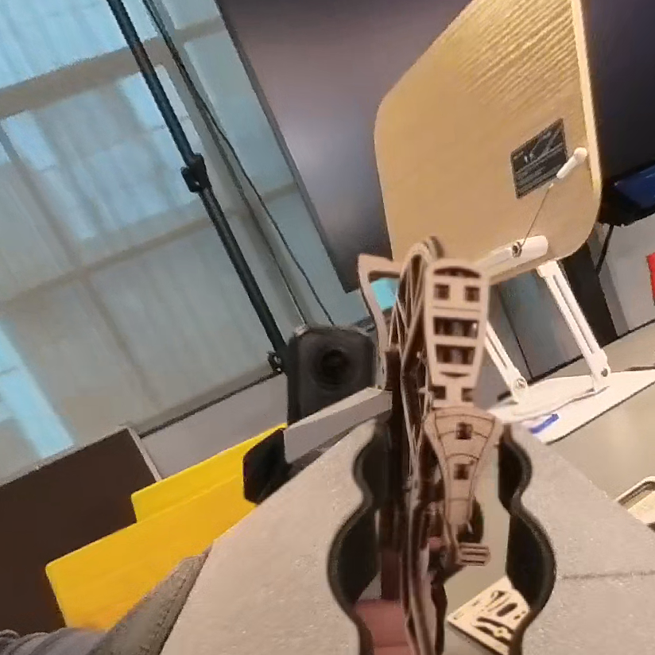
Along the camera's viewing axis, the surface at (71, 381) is 295.2 cm out.
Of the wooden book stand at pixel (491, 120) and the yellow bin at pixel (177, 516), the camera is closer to the yellow bin.
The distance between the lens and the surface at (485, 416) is 12.1 cm.
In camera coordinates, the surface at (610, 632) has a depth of 6.9 cm.
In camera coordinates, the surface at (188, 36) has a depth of 312.9 cm.
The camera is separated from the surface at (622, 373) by 64.9 cm.
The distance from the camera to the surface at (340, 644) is 7.4 cm.
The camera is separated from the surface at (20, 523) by 260.1 cm.
